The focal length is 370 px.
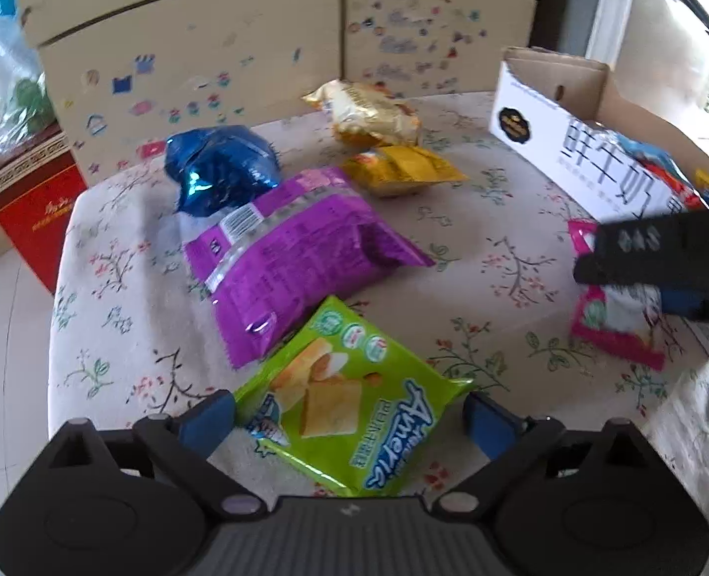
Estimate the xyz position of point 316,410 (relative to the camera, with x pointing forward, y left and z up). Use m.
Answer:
(0.138, 0.015, -0.047)

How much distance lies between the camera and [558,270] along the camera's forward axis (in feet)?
0.667

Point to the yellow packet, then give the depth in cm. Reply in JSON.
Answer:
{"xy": [403, 170], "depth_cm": 22.9}

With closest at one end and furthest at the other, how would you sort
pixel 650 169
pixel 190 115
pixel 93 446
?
pixel 93 446, pixel 650 169, pixel 190 115

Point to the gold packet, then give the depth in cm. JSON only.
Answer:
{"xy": [368, 108], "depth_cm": 25.7}

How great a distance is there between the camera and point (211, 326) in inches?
6.93

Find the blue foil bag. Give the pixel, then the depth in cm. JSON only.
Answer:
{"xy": [220, 167], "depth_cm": 19.5}

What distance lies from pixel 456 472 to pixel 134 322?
0.176 m

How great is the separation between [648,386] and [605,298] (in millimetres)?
57

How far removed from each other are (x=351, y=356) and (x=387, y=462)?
0.045 meters

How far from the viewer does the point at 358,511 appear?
5.6 centimetres

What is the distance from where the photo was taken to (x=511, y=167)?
0.913 feet

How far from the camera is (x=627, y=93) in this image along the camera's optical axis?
1.191 feet

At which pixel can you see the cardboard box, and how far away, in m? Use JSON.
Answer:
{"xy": [553, 138], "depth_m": 0.245}

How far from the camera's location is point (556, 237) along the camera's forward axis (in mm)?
222

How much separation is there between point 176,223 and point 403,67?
0.920ft

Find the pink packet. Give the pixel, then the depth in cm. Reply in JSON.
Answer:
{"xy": [613, 317], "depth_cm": 16.3}

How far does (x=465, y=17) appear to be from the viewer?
315 mm

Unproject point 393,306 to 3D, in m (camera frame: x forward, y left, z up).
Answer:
(0.185, -0.019, -0.009)

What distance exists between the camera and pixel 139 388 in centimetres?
15.1

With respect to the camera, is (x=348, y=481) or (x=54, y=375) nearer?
(x=348, y=481)

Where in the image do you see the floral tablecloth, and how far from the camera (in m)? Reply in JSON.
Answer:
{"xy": [494, 242], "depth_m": 0.217}
